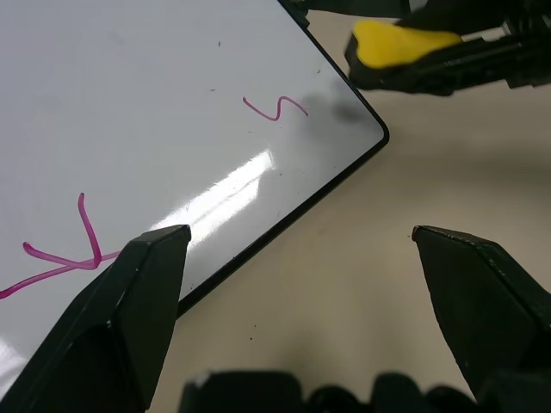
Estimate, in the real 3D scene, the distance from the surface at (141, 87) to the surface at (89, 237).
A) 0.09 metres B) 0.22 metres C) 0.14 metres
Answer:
A) 0.09 metres
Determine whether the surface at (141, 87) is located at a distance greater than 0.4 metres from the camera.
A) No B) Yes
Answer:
A) No
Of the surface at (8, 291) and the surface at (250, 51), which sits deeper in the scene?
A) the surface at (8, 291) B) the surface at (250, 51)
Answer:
B) the surface at (250, 51)
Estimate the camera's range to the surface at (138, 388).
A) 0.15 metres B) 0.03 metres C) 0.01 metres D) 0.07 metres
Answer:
D) 0.07 metres
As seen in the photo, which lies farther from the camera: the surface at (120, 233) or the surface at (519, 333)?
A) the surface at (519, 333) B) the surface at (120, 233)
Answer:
B) the surface at (120, 233)
